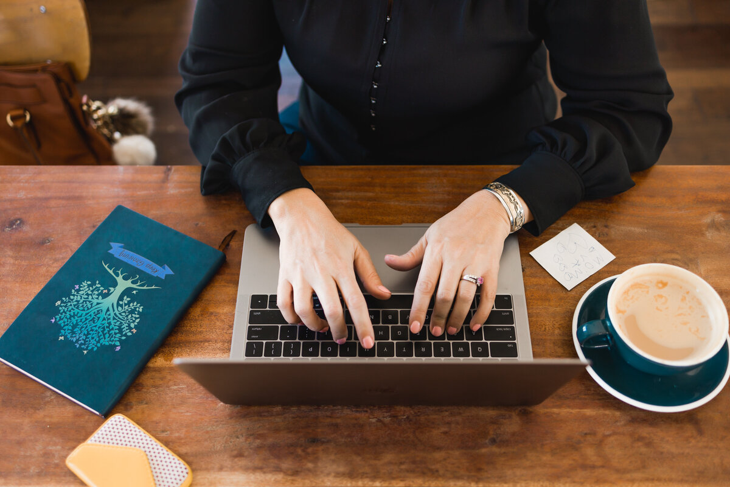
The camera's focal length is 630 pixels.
Comparing the real dimensions of the laptop keyboard @ (384,329) and the laptop @ (393,352), the bigger is the laptop.
The width of the handwritten letter on paper @ (572,256) is 8.1 cm.
Going straight from the stacked bangle bracelet @ (508,204) to the laptop keyboard @ (384,329) covers 17.3 cm.
The laptop keyboard @ (384,329) appears at a camera distance of 57.6 cm.
The depth at the handwritten letter on paper @ (572,256) is 62.5 cm.
